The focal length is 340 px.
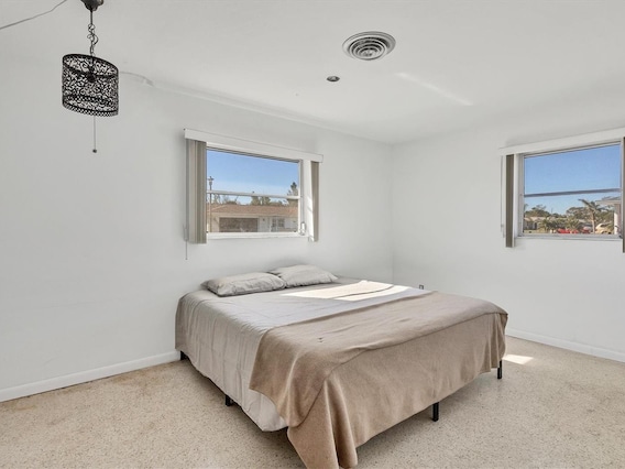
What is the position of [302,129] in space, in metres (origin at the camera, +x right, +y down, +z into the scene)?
(-0.12, -1.23, 4.00)

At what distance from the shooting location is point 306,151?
403 cm

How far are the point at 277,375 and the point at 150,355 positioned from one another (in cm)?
177

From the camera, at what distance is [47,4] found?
193 centimetres

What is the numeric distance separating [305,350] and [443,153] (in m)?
3.57

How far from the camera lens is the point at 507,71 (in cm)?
268

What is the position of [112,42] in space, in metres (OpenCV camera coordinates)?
(-1.34, -1.29, 2.31)

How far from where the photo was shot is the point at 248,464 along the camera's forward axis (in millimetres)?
1778

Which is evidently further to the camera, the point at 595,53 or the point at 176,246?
the point at 176,246

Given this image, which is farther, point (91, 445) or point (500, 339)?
point (500, 339)

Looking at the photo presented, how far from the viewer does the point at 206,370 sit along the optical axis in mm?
2589

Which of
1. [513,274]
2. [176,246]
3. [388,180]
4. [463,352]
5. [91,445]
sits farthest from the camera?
[388,180]

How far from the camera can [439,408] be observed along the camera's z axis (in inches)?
90.6

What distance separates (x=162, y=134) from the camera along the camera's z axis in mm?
3071

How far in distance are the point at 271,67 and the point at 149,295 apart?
85.0 inches

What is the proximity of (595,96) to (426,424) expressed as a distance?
10.8 ft

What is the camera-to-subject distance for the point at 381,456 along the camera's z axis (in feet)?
6.00

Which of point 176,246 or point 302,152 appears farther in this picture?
point 302,152

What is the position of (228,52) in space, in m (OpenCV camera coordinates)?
(-0.59, -1.29, 2.43)

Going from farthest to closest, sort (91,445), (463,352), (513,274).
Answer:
(513,274) > (463,352) > (91,445)

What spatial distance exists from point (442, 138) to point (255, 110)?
242 centimetres

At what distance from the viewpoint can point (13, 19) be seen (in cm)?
205

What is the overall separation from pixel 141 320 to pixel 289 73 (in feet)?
7.94
